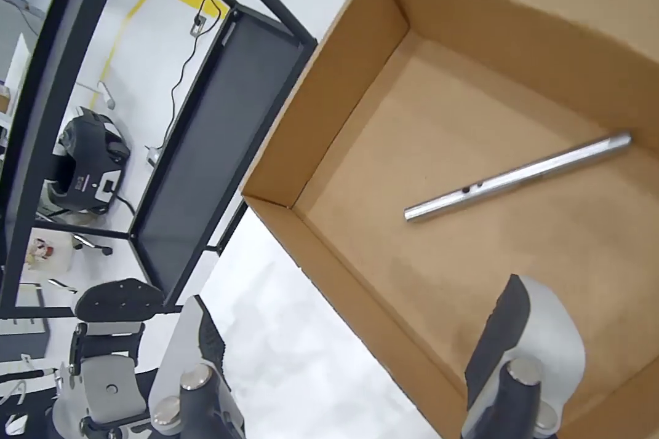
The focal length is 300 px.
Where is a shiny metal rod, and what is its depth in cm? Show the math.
Location: (517, 176)
Edges: (404, 215), (631, 138)
Size in the image = √((631 - 404)² + (215 - 138)²) = 240 px
Physical size ≈ 15.8 cm
Distance = focal length × physical size / size in the image = 300 × 15.8 / 240 = 19.8 cm
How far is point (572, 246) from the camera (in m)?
0.196
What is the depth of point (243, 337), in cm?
35.4
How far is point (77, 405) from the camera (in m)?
0.209
